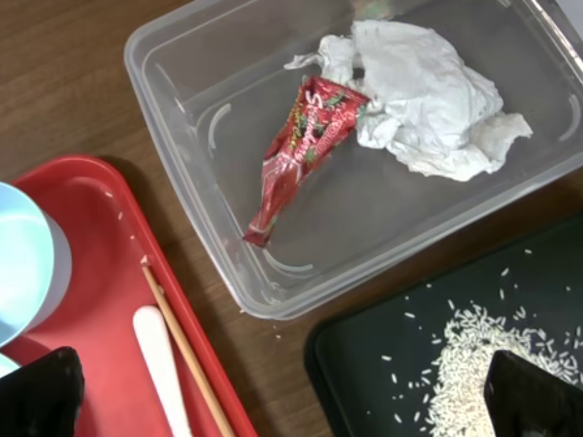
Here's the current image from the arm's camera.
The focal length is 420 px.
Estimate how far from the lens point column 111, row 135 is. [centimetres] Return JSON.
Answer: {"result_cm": 34.2}
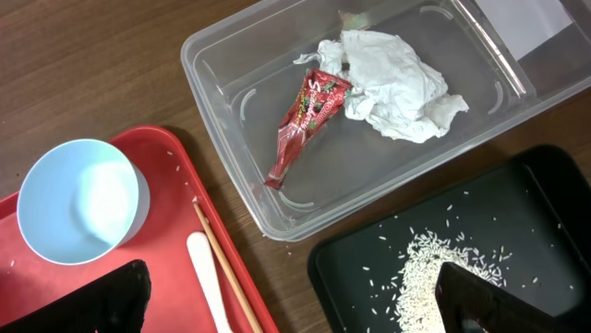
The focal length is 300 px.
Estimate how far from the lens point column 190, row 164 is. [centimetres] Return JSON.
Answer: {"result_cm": 31.6}
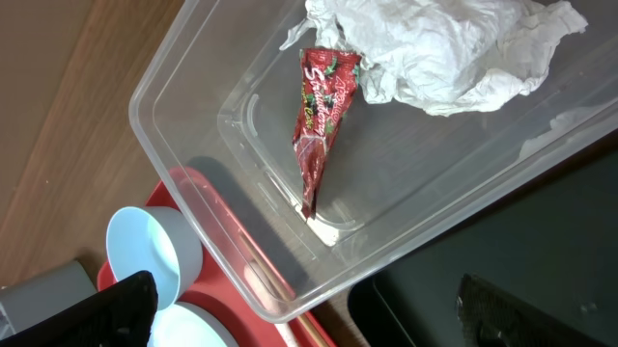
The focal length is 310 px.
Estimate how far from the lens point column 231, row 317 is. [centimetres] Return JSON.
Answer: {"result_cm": 35.2}
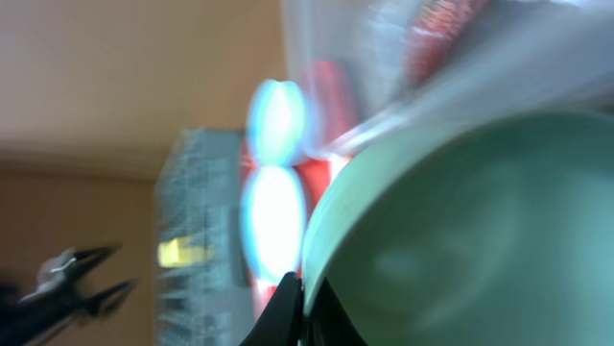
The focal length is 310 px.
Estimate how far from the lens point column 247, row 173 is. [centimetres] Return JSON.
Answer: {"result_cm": 59.4}
